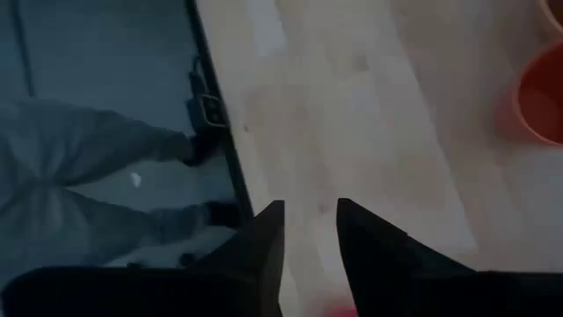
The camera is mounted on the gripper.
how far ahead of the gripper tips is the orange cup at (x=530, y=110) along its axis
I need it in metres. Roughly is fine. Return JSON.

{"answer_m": 0.16}

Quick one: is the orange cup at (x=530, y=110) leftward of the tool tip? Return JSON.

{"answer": false}

